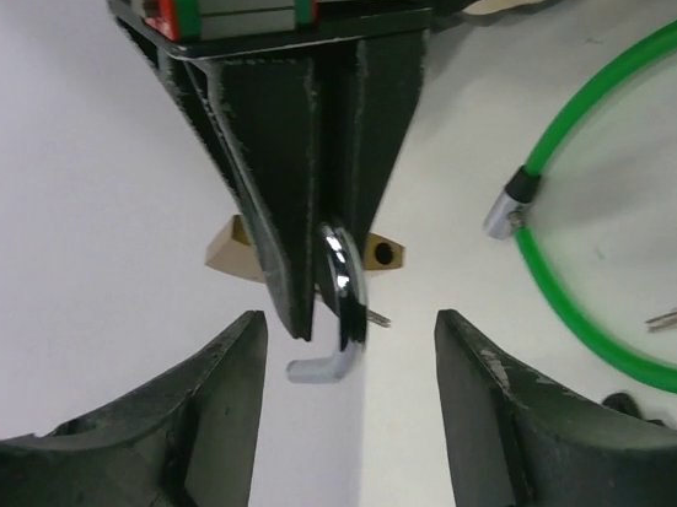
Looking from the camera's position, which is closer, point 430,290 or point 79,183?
point 430,290

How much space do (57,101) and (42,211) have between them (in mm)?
135

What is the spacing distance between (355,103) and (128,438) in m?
0.086

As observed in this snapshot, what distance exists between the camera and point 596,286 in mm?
309

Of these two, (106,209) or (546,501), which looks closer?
(546,501)

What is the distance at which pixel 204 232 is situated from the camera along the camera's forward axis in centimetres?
67.0

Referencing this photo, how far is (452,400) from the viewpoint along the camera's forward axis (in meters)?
0.116

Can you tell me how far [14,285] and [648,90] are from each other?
63.4 centimetres

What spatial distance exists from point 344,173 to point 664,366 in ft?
0.713

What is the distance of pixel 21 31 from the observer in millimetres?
640

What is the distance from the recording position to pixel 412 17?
0.387 ft

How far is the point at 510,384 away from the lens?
9.1cm

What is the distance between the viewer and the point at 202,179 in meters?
0.677

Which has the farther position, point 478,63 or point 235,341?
point 478,63

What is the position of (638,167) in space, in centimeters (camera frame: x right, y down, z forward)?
(16.6, -4.8, 28.6)

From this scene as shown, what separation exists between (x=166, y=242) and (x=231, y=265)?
0.480m

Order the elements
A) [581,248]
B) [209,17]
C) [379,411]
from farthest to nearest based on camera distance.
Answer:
[379,411], [581,248], [209,17]

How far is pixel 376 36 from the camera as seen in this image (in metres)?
0.116

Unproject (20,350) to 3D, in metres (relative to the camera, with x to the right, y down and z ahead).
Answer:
(-0.351, 0.107, 0.597)

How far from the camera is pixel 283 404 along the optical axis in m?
0.668

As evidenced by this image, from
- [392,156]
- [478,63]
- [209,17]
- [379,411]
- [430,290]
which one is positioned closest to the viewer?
[209,17]

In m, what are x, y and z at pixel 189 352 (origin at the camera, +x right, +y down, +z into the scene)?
(-0.178, 0.120, 0.646)

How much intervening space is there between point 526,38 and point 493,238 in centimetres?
15.6
